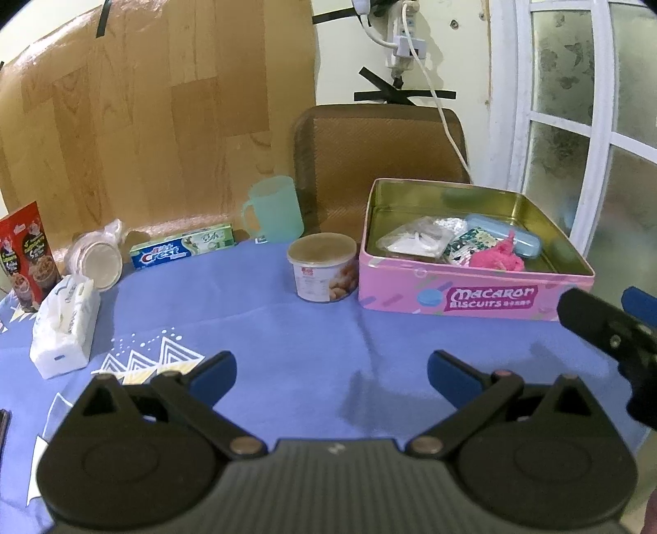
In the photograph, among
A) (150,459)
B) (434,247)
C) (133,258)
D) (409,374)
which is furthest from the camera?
(133,258)

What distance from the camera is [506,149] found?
589 mm

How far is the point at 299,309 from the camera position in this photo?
1.158 feet

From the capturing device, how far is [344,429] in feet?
0.74

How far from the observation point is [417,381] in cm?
26.1

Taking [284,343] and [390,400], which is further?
[284,343]

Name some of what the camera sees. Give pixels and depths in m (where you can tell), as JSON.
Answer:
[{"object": "Crest toothpaste box", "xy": [183, 249], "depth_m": 0.482}, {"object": "biscuit tub", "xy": [322, 267], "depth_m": 0.337}, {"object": "green mug", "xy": [273, 210], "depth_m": 0.486}, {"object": "red snack box", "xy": [27, 255]}, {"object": "wrapped jar", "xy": [97, 259], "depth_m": 0.387}, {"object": "white tissue pack", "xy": [66, 325]}]

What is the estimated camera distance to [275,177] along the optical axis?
0.51m

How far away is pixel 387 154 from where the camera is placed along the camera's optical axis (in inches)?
21.25

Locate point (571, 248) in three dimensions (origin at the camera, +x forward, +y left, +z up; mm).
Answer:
(332, -327, 46)

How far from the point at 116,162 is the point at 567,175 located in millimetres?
880

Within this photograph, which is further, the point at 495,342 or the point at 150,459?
the point at 495,342

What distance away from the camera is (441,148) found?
1.805 feet

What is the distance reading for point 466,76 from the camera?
51.4 centimetres

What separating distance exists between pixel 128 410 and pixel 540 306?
37.7 centimetres

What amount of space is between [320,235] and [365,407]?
0.23 metres

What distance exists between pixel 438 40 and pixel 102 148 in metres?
0.70

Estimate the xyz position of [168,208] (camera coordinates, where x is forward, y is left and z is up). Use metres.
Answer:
(0.522, 0.330, 0.142)
